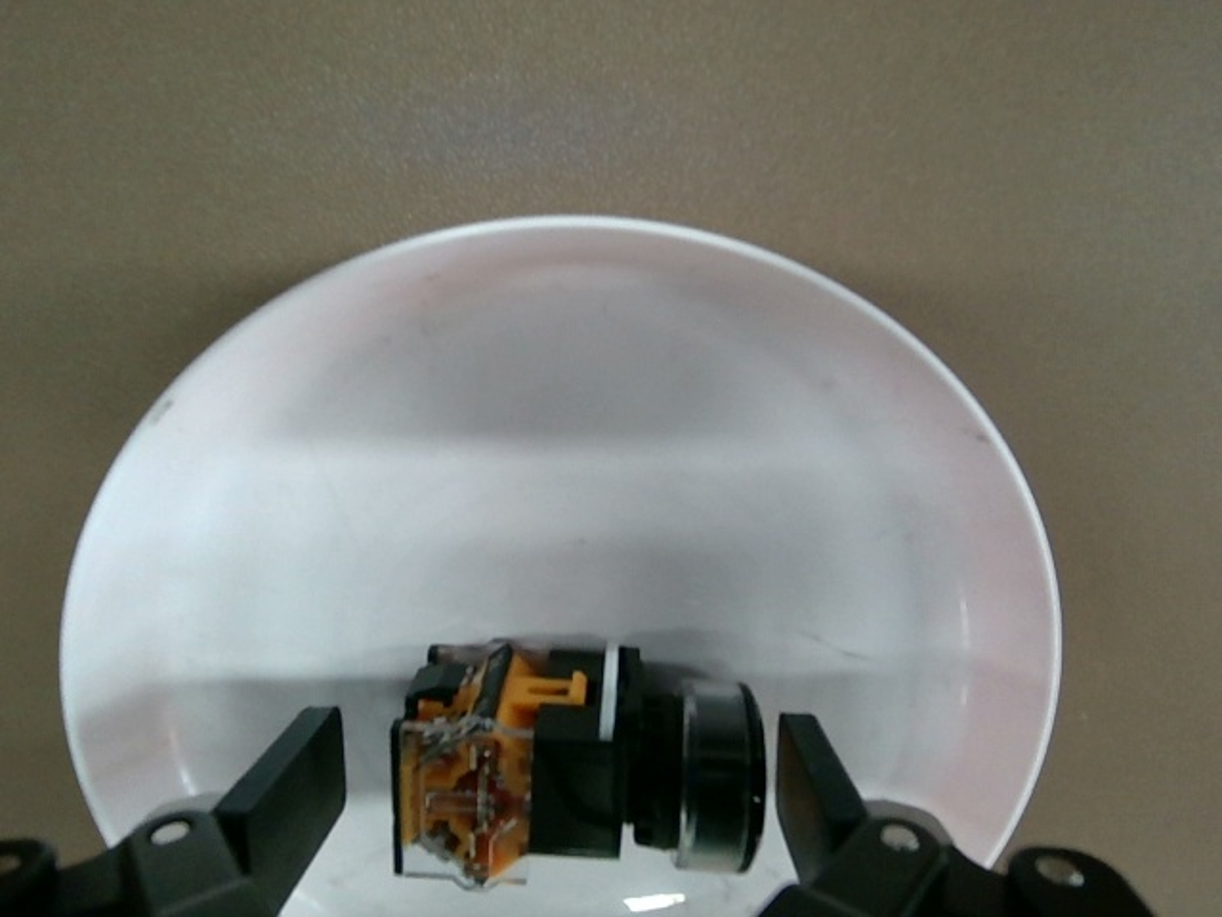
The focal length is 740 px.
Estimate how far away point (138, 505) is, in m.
0.13
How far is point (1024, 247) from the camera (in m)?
0.14
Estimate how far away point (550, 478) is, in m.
0.14
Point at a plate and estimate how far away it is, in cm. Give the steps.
Pixel: (562, 428)
Opposite edges: (73, 567), (1051, 567)
Size in the image = 1051 - 73 = 978 px
Physical size ≈ 17.2 cm
Depth = focal length * physical size / size in the image = 740 * 17.2 / 978 = 13.0 cm
